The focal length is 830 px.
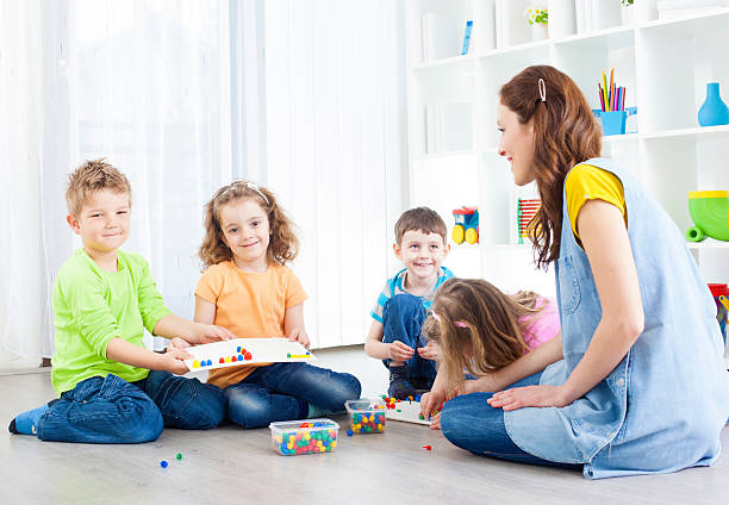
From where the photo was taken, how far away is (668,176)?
2865 millimetres

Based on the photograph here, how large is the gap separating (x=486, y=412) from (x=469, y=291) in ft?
0.92

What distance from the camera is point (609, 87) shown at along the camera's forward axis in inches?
117

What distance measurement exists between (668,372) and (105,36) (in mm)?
2500

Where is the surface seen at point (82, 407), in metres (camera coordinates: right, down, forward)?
(-0.64, 0.35, 1.89)

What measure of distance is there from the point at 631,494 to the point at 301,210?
2502 millimetres

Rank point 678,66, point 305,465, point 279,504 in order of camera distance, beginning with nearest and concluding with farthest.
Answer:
point 279,504 → point 305,465 → point 678,66

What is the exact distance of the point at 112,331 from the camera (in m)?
1.97

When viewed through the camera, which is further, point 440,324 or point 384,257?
point 384,257

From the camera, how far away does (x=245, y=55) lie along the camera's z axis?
3.49 m

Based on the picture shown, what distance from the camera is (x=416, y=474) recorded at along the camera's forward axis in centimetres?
156

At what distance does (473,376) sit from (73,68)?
1969 mm

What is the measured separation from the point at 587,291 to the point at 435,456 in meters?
0.47

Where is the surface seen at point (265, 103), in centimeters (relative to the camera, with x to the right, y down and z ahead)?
(-42, -64, 356)

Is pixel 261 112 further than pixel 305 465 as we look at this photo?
Yes

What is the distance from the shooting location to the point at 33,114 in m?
3.05

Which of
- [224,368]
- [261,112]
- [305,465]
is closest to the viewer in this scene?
[305,465]

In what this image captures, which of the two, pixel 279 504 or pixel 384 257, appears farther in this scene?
pixel 384 257

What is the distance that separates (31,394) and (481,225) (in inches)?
70.4

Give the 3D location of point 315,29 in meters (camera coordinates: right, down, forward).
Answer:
(-0.22, -0.99, 3.70)

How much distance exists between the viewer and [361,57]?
152 inches

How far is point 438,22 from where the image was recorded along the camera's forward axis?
360cm

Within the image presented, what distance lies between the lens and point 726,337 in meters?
2.61
